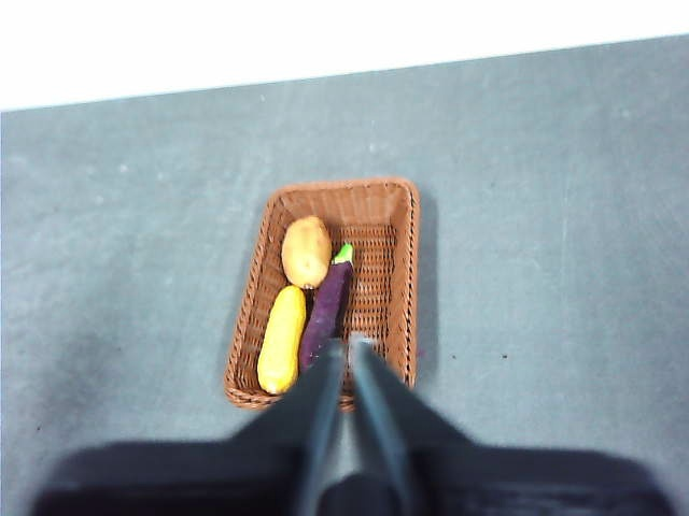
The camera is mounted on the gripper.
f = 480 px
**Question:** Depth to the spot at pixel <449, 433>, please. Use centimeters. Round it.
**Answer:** 8

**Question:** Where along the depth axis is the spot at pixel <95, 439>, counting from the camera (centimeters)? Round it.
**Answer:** 54

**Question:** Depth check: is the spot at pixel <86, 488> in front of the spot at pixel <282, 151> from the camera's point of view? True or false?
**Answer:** True

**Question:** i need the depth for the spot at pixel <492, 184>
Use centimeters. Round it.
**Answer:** 65

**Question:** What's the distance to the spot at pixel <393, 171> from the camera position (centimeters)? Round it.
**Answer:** 69

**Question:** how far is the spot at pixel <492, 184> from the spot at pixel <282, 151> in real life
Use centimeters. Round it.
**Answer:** 32

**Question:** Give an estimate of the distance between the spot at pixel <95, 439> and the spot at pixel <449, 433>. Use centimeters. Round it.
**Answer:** 57

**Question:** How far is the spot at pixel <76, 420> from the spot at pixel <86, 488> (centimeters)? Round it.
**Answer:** 60

